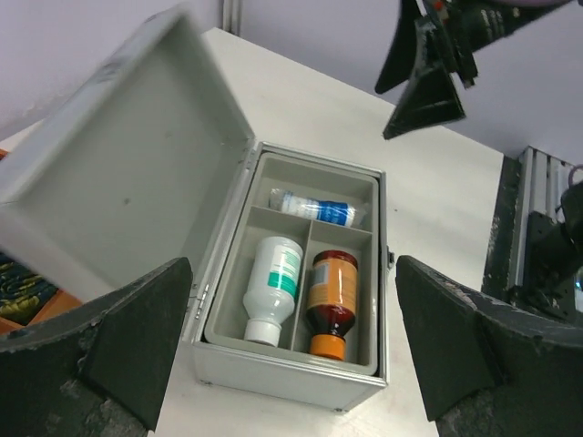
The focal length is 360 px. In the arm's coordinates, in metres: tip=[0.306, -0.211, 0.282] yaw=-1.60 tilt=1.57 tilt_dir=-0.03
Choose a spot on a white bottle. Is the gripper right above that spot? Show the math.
White bottle: pixel (270, 296)
Spot straight below the gripper: (256, 407)
Offset right in the image ≈ 0.001 m
Offset up in the image ≈ 0.061 m
Image right, in the arm's axes = (cos(yaw), sin(yaw)) = (cos(-1.60), sin(-1.60)) = (-0.029, -1.000)
Image up, in the arm's axes = (-sin(yaw), cos(yaw)) = (1.000, -0.029)
Move = offset right × image right + offset up × image up = 0.001 × (-0.029, -1.000) + 0.061 × (1.000, -0.029) = (0.061, -0.003) m
New position = tip + move = (0.306, -0.211) + (0.061, -0.003) = (0.367, -0.214) m
Length of the move = √(0.061² + (-0.003)²) = 0.061 m
Lined up (within 0.02 m)? 0.061 ≥ 0.02, so no
